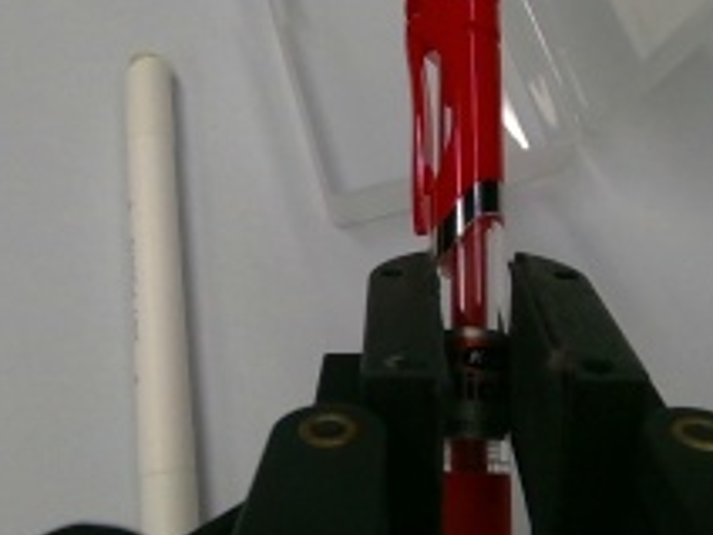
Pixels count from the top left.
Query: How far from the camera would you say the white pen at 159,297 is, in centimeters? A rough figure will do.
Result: Roughly 19 cm.
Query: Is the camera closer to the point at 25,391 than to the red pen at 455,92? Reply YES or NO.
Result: NO
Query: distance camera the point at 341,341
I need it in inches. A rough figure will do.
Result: It's 8 in away.
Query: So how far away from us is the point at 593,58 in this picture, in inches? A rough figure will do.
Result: Looks like 9 in.
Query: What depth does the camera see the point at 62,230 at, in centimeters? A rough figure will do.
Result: The camera is 21 cm from the point at 62,230.
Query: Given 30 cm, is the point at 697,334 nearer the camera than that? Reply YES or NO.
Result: YES
